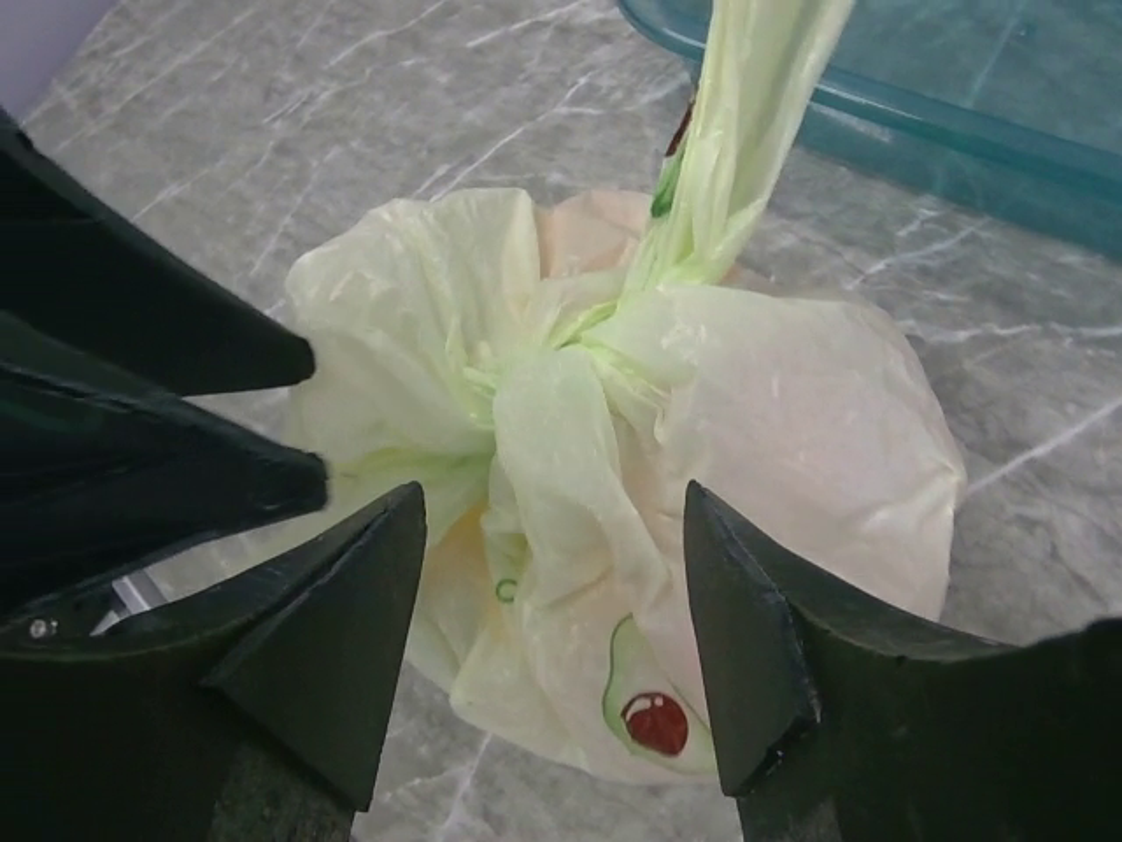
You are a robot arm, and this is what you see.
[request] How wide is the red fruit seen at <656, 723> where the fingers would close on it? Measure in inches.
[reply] Around 0.8 inches
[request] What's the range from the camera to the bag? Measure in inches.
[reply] Around 7.8 inches
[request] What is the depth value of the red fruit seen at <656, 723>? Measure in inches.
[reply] Around 8.4 inches
